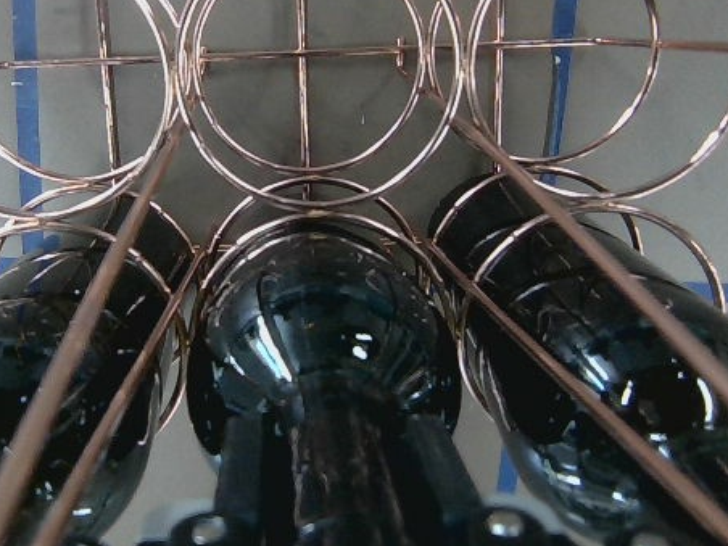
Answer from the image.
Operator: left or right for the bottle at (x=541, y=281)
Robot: right
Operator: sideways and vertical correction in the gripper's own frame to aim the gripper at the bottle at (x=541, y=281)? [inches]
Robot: right by 2.7 in; up by 1.0 in
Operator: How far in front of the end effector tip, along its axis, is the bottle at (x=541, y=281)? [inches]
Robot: about 2.8 in
